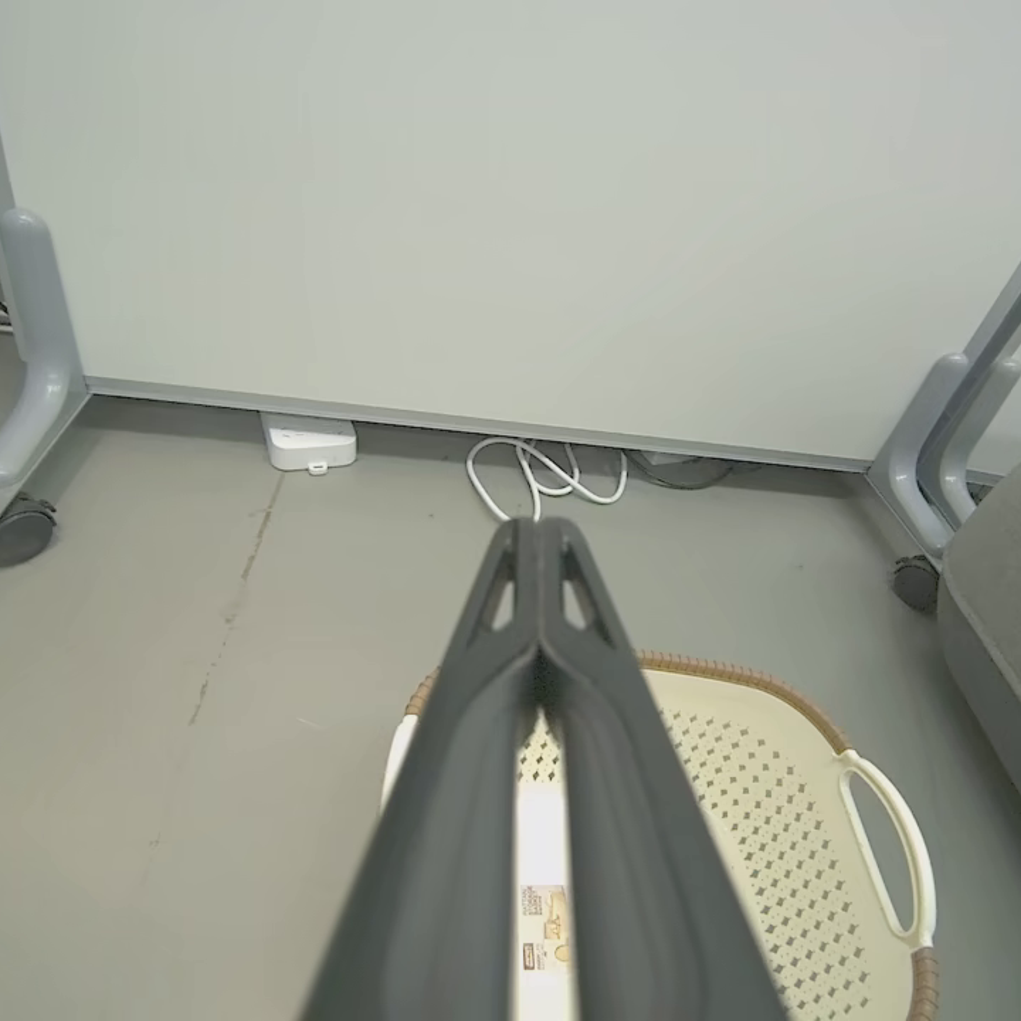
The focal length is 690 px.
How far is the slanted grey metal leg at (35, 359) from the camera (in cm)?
60.6
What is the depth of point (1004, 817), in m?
0.600
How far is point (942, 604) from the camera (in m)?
0.666
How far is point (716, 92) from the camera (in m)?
0.567
